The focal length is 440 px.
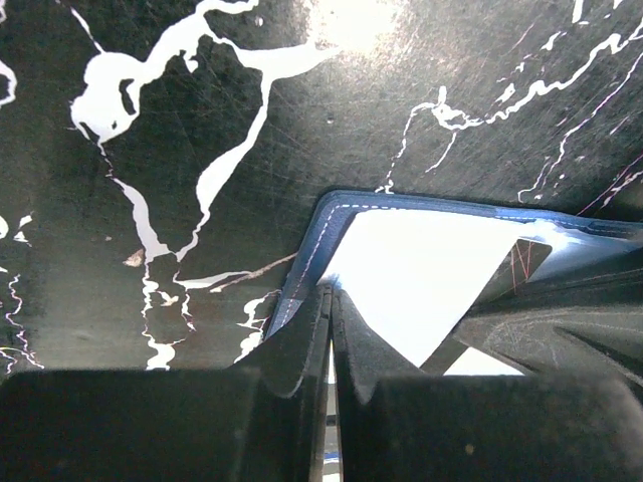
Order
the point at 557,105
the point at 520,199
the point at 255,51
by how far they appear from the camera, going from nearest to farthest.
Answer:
the point at 255,51, the point at 557,105, the point at 520,199

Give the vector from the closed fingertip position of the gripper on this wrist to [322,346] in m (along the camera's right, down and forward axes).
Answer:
(-0.002, 0.006, -0.048)

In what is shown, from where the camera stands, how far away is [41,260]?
113 mm

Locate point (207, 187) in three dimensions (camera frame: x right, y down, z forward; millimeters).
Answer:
(-28, -13, 107)

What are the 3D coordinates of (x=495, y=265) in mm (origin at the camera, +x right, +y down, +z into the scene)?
(63, 9, 156)

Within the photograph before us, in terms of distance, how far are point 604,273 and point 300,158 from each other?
0.382 ft

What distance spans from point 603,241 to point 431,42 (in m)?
0.116

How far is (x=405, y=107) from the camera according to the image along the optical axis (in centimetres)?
10.1

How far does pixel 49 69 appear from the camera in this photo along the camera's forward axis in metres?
0.078

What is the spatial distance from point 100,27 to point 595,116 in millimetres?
121

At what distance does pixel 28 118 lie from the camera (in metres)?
0.084

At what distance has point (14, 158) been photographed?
0.090 meters

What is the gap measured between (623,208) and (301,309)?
0.129m

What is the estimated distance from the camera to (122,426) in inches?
1.22

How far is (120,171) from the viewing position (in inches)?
3.85

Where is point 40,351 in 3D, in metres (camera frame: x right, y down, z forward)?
(-0.093, 0.037, 0.145)

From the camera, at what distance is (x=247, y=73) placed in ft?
0.285

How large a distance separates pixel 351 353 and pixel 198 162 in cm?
5.5

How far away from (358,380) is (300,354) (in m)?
0.019

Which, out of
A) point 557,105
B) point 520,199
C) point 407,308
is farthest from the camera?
point 407,308

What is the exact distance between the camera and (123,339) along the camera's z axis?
0.150 meters

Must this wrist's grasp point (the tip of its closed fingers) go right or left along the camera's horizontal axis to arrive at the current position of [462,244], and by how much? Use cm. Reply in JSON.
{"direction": "right", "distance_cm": 4.5}

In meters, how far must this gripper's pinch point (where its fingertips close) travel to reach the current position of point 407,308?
0.035

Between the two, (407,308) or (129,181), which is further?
(407,308)

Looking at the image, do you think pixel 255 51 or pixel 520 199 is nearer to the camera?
pixel 255 51

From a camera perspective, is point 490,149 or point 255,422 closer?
point 255,422

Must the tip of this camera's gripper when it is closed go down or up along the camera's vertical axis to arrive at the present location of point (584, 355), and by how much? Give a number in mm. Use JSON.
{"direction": "down", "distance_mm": 23}
